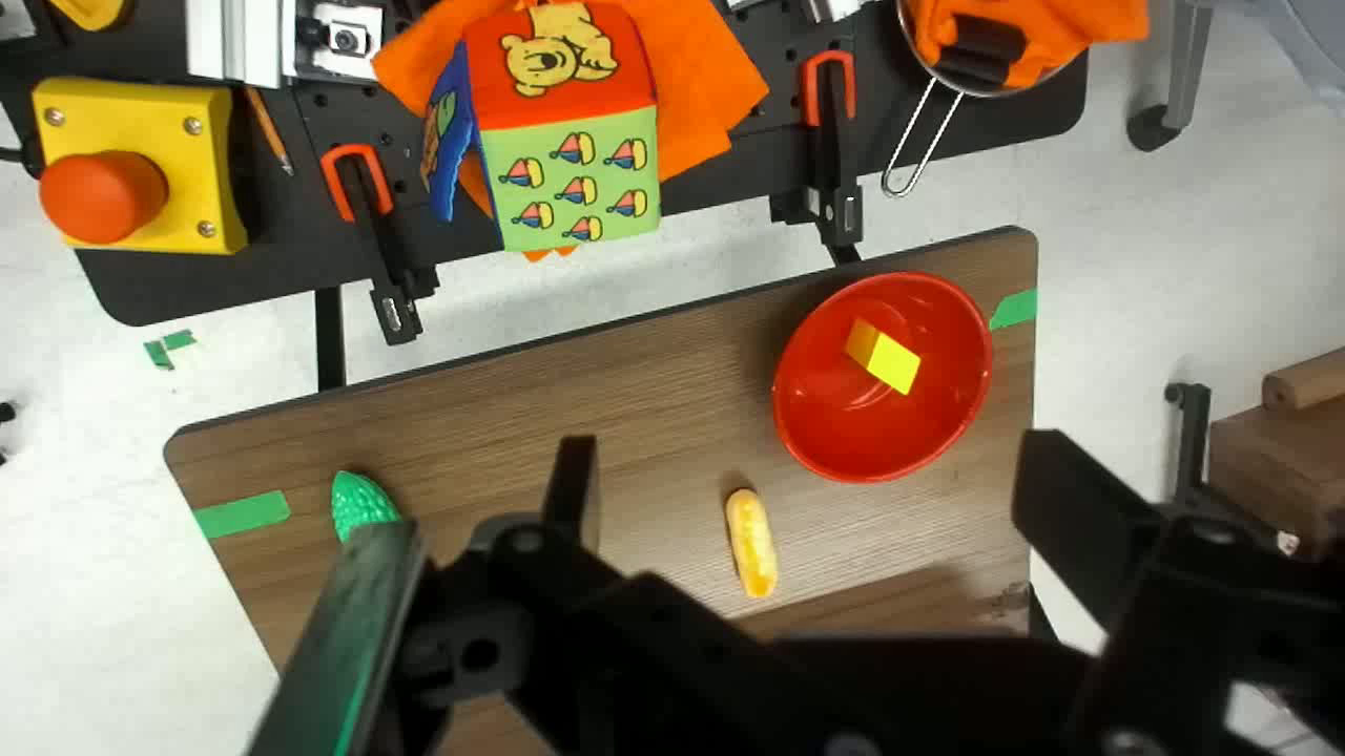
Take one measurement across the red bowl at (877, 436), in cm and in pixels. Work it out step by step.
Actual size ≈ 15.8 cm
Edge pixels: (882, 274), (882, 481)
Size in the image = 481 - 274 = 207 px
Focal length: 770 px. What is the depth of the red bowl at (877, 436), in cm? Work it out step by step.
Depth = focal length · actual size / size in the image = 770 · 15.8 / 207 = 58.8 cm
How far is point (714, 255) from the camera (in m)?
1.288
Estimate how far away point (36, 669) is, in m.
1.297
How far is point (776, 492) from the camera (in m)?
0.631
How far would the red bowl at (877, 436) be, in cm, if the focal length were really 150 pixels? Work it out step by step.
Depth = focal length · actual size / size in the image = 150 · 15.8 / 207 = 11.4 cm
